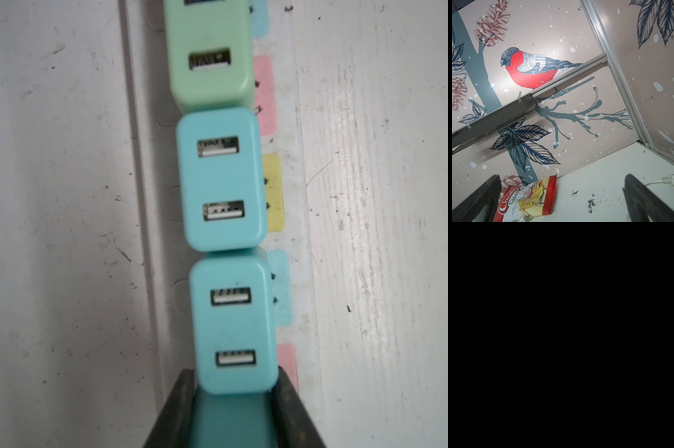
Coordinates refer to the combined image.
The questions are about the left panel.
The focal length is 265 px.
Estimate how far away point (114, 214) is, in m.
0.160
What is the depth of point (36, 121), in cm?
16.1
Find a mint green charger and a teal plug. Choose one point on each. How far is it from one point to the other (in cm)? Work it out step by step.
Mint green charger: at (207, 53), depth ≈ 8.1 cm
Teal plug: at (234, 326), depth ≈ 8.2 cm
Difference across the image ≈ 7.9 cm
Depth difference = 8.2 - 8.1 = 0.1 cm
Straight-line distance = √(difference across the image² + depth difference²) = √(7.9² + 0.1²) = 7.9 cm
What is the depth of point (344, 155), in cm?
15.0
